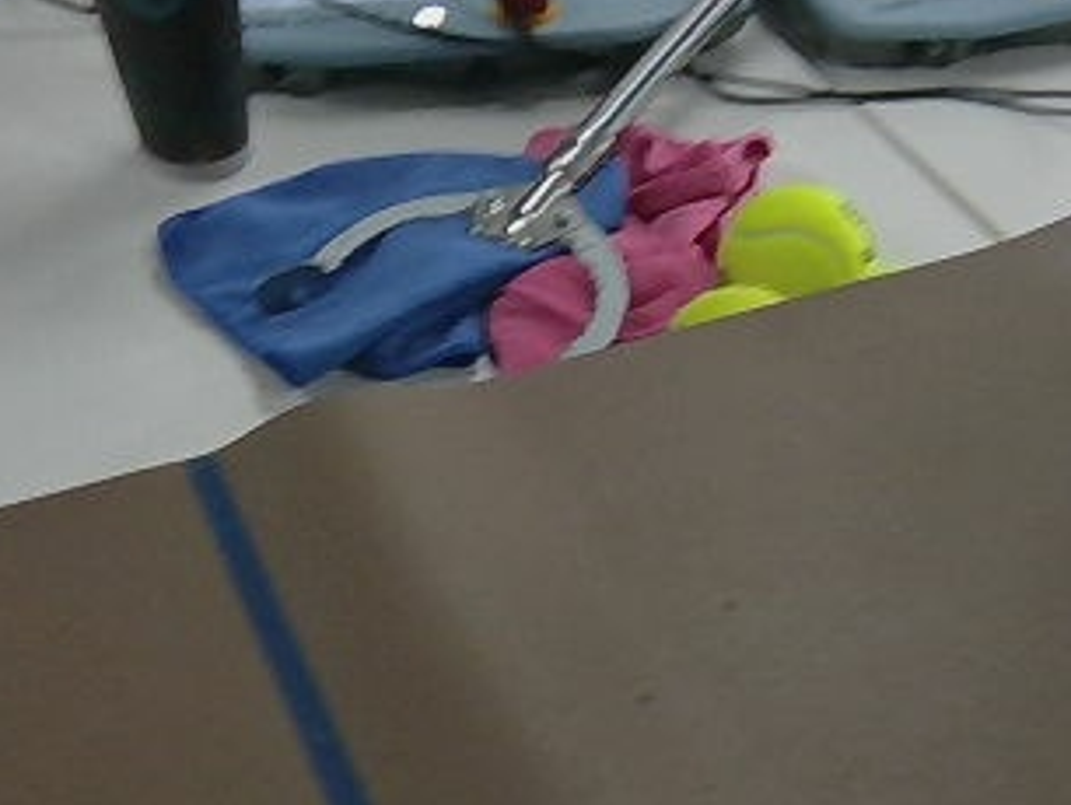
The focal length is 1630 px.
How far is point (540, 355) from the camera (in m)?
0.675
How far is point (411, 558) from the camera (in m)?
0.502
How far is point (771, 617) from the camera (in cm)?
48.6
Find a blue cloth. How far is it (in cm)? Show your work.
Location: (404, 309)
Endpoints: (172, 282), (539, 255)
Span in pixels = sqrt((539 - 172)^2 + (282 - 255)^2) = 368 px
Actual span ≈ 16.0 cm
Distance from the camera = focal length * actual span / span in pixels = 1630 * 16.0 / 368 = 70.9 cm
